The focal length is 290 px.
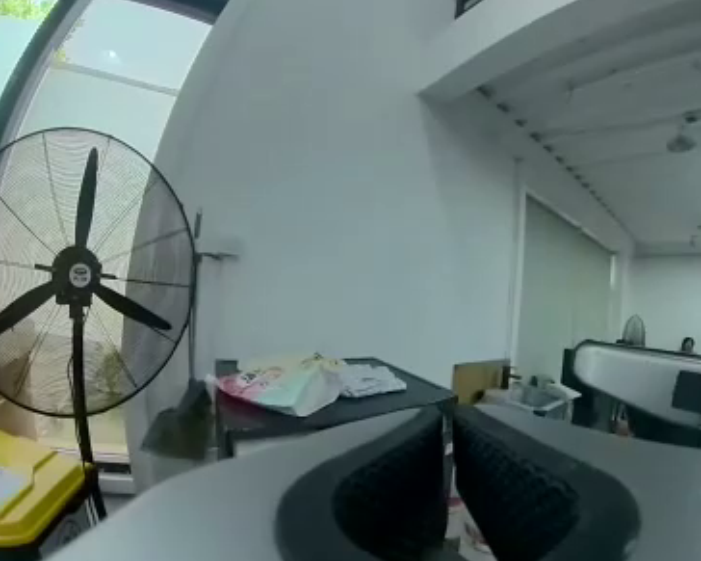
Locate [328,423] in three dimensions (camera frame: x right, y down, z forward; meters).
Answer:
(-0.054, 0.287, 0.575)

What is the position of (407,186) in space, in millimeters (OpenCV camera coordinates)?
(299, -528, 1551)

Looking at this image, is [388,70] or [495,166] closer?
[388,70]

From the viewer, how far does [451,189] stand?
170.4 cm

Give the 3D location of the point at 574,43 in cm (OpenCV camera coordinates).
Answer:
(116.8, -138.0, 102.2)

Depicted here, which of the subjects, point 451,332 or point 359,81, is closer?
point 359,81

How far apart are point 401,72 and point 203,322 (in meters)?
1.663

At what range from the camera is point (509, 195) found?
201.6 cm

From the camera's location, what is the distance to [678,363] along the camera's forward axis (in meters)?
0.076

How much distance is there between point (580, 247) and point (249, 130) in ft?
12.641

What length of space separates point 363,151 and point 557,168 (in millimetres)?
2188

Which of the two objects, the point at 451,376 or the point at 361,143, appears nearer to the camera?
the point at 361,143

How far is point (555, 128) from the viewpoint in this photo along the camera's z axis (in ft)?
5.894

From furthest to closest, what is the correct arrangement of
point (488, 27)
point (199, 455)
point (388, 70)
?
1. point (388, 70)
2. point (488, 27)
3. point (199, 455)

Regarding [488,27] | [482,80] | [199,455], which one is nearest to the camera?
[199,455]

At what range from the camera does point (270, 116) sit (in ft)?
3.981

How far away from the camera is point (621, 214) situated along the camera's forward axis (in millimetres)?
2889

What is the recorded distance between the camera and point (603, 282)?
3447 mm

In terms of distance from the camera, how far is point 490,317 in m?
1.905

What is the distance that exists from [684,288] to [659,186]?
2.734m

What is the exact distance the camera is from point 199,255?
1121 mm

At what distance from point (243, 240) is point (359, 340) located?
0.695m

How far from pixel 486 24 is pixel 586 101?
100.2 centimetres
